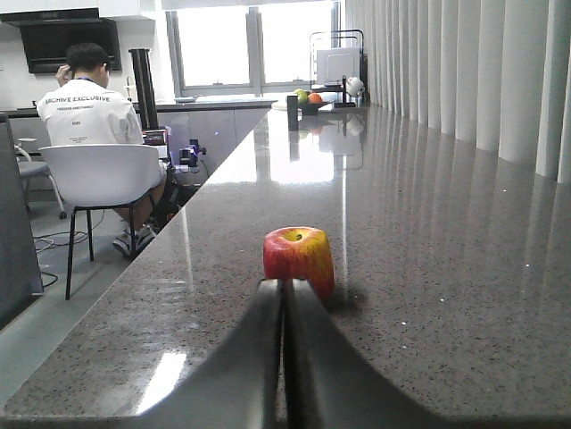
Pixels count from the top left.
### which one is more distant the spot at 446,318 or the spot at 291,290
The spot at 446,318

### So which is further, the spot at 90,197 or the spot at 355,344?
The spot at 90,197

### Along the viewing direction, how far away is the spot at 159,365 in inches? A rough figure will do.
Approximately 13 inches

